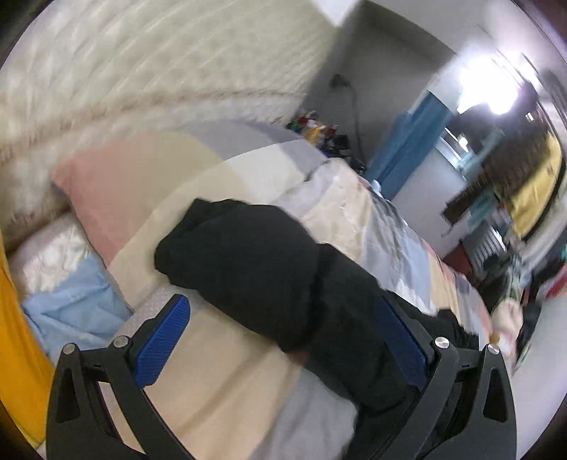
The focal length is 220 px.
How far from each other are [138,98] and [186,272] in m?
0.303

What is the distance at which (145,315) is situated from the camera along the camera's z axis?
17.1cm

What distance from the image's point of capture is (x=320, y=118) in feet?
3.642

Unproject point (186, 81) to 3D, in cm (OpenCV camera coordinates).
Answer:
(-17.5, -27.9, 30.2)

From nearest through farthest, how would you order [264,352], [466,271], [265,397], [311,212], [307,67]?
[265,397] → [264,352] → [311,212] → [307,67] → [466,271]

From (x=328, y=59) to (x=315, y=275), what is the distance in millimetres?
889

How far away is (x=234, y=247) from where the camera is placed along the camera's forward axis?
0.195 metres

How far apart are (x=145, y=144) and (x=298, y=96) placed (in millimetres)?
632

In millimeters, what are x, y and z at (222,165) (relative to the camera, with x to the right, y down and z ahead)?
(-92, -106, 321)

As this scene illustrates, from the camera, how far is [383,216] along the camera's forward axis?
0.649 m

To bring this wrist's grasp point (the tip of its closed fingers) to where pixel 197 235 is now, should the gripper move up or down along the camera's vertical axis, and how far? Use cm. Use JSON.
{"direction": "up", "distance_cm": 3.3}

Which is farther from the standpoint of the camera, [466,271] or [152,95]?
[466,271]

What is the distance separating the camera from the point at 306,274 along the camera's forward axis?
0.726ft

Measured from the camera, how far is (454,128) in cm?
108.9

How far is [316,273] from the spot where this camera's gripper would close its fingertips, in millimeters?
110

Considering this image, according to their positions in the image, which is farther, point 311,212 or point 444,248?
point 444,248

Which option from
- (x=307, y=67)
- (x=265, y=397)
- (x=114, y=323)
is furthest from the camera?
(x=307, y=67)

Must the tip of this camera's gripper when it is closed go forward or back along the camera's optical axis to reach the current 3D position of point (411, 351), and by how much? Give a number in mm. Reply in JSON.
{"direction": "back", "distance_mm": 66}

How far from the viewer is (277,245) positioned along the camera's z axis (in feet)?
0.729

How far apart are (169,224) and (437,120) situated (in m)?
2.012

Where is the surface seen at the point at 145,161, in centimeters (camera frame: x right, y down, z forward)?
(-19.2, -10.2, 25.3)

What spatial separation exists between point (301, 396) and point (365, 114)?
1.214 meters

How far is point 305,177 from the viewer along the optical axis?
43.0 cm

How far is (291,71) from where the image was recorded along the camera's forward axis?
20.84 inches

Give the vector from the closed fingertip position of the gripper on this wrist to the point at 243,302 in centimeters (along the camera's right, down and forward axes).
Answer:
(-3.3, 2.7, 5.4)

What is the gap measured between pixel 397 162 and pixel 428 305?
1.550m
